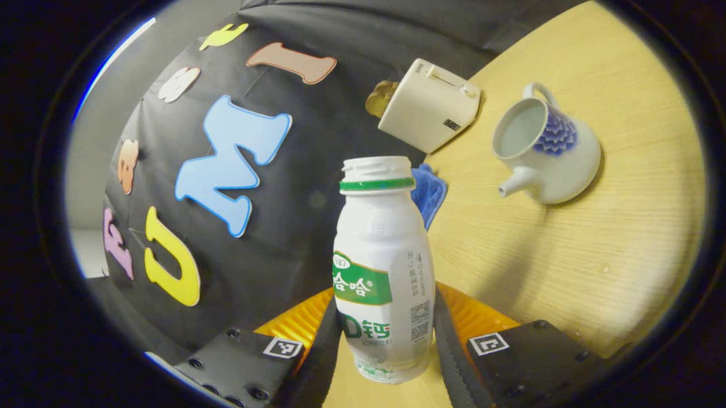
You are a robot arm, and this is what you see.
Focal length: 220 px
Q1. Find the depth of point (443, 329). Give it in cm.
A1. Somewhere near 8.4 centimeters.

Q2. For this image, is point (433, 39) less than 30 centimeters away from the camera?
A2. no

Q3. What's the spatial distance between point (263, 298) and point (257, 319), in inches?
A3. That's roughly 4.8 inches.

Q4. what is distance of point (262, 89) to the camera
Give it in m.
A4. Estimated at 0.523 meters.

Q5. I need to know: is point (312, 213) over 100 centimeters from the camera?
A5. no

